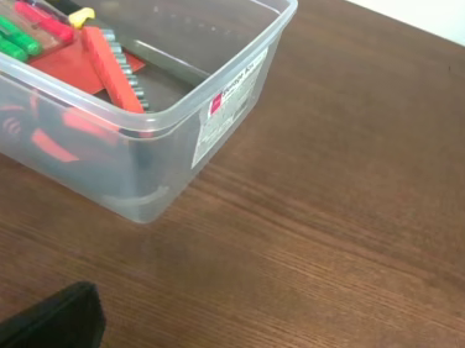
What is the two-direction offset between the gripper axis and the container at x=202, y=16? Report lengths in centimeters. Shift 7.8 cm to the left and 3.9 cm up.
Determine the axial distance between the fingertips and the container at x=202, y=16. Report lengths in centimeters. Around 28.1 cm forward.
